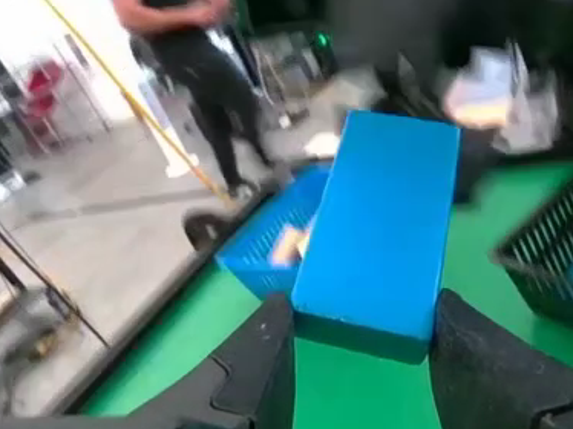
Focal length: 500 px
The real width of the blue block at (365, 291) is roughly 30 mm.
